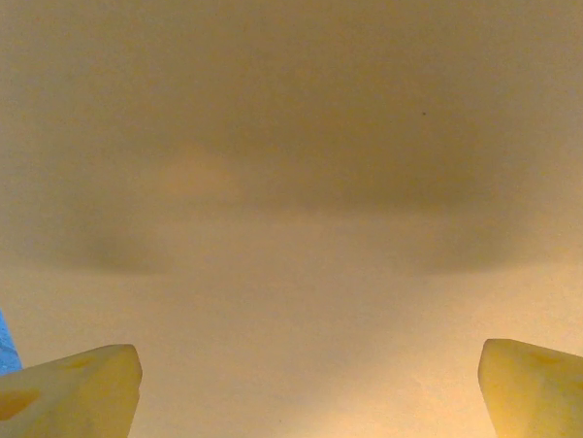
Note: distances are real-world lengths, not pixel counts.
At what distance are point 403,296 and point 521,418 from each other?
4.4cm

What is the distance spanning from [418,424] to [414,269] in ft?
0.224

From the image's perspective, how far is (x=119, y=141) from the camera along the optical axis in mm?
96

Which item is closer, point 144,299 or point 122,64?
point 122,64

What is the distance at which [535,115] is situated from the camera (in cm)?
8.9

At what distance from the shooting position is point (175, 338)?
0.406 ft

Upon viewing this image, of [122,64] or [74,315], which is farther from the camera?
[74,315]

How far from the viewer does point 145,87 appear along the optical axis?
0.297 feet

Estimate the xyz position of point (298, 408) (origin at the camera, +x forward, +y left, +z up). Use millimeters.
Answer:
(136, -2, -68)

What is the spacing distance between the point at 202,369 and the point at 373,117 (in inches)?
3.86

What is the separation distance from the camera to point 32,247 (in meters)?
0.111

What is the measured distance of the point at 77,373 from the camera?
2.97 inches

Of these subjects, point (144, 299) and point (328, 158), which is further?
point (144, 299)

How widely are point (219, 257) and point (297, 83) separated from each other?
5.3 centimetres

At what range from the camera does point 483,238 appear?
10.4 centimetres

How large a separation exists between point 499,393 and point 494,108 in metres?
0.066

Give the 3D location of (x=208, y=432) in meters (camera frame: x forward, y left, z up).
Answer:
(0.143, 0.031, -0.080)

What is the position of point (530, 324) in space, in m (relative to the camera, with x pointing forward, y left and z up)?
(0.116, -0.075, -0.033)

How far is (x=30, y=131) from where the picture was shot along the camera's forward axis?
0.096 metres

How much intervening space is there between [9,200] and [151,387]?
0.075 m

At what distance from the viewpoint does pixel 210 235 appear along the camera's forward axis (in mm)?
107
